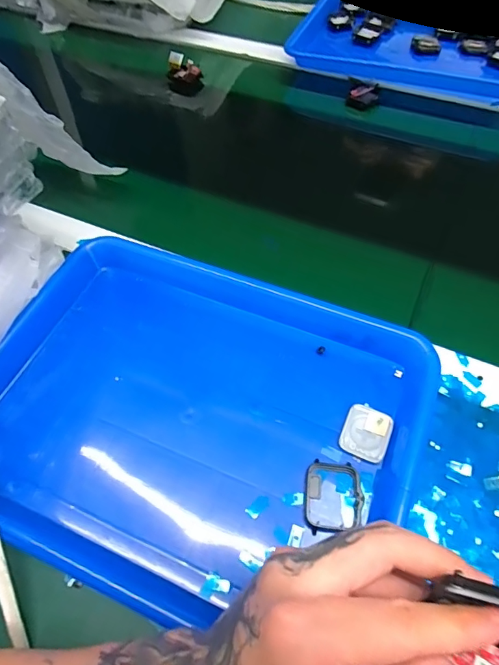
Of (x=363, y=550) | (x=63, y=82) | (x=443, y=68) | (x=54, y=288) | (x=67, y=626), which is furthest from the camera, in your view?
(x=63, y=82)

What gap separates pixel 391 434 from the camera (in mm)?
322

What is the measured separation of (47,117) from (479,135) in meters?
0.540

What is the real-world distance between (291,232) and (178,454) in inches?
17.71

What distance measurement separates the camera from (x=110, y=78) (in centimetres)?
74.2

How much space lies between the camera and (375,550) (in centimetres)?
17.6

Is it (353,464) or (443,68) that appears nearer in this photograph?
(353,464)

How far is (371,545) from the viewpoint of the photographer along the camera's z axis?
0.177 meters

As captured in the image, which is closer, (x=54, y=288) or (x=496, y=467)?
(x=496, y=467)

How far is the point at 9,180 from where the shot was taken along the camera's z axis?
1.033 ft

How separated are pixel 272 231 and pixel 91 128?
0.501 meters

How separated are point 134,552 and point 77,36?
0.793 m

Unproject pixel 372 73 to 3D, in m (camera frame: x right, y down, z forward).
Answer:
(0.172, -0.362, 0.606)

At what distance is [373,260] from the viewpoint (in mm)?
721

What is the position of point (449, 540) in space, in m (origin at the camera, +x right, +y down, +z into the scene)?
(0.134, 0.139, 0.289)

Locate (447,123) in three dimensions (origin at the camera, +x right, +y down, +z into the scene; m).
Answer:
(0.269, -0.284, 0.589)

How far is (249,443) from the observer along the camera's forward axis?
1.070 feet

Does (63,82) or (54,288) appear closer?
(54,288)

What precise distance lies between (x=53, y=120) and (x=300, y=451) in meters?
0.347

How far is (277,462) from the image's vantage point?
1.038ft

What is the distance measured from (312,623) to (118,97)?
869 mm

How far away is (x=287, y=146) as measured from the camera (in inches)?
39.64

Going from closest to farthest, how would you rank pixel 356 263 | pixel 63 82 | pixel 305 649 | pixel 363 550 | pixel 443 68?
pixel 305 649
pixel 363 550
pixel 443 68
pixel 356 263
pixel 63 82
